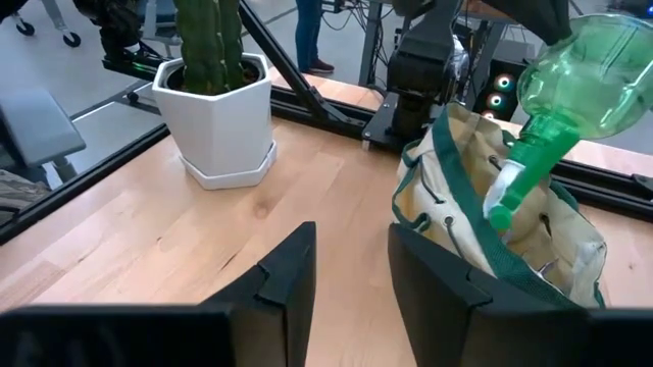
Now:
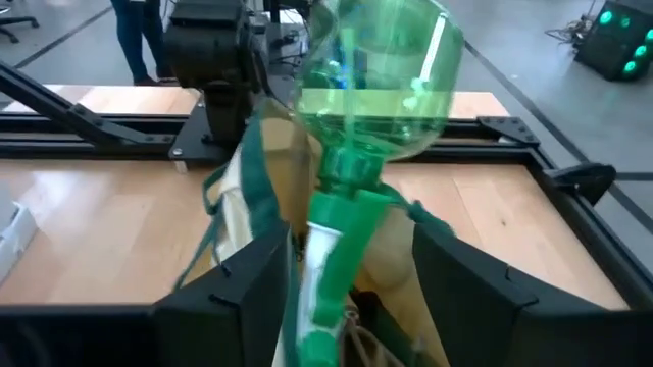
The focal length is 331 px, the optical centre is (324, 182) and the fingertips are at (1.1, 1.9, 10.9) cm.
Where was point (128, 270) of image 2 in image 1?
[327, 199]
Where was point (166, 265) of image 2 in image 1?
[352, 202]
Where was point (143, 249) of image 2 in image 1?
[336, 190]
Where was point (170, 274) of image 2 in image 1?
[355, 208]
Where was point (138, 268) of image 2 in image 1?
[333, 199]
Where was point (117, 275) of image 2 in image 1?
[321, 201]
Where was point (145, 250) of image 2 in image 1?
[338, 191]
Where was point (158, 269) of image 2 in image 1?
[347, 203]
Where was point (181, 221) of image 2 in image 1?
[361, 179]
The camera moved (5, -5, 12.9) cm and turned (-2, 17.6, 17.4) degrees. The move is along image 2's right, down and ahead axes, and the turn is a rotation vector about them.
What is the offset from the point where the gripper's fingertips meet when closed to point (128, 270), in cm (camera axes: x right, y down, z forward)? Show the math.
In image 1: (327, 199)
Lens distortion: small
Corrected for the turn = (327, 199) rotated by (2, -17.6, -17.4) degrees = (227, 202)
Shift in x = 227 - 128 = 99 px
Pixels from centre = 227 - 324 = -97 px
Depth = (focal length * move right - pixels from centre * move ahead) / shift = (331 * 5 - (-97) * 12.9) / 99 = (1655 - (-1251.3)) / 99 = 2906.3 / 99 = 29.4 cm
Right of the camera ~ -17.6 cm
Down from the camera ~ 7.9 cm
From the fingertips = (right, down, depth) - fingertips = (-17.6, 7.9, 29.4) - (1.1, 1.9, 10.9) = (-18.7, 6.0, 18.5) cm
Between the fingers? no
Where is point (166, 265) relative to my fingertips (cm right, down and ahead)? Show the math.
In image 1: (352, 202)
Lens distortion: small
Corrected for the turn = (352, 202) rotated by (2, -17.6, -17.4) degrees = (254, 197)
Shift in x = 254 - 166 = 88 px
Pixels from centre = 254 - 324 = -70 px
Depth = (focal length * move right - pixels from centre * move ahead) / shift = (331 * 5 - (-70) * 12.9) / 88 = (1655 - (-903)) / 88 = 2558 / 88 = 29.1 cm
Right of the camera ~ -14.0 cm
Down from the camera ~ 7.4 cm
From the fingertips = (right, down, depth) - fingertips = (-14.0, 7.4, 29.1) - (1.1, 1.9, 10.9) = (-15.1, 5.5, 18.2) cm
Between the fingers? no
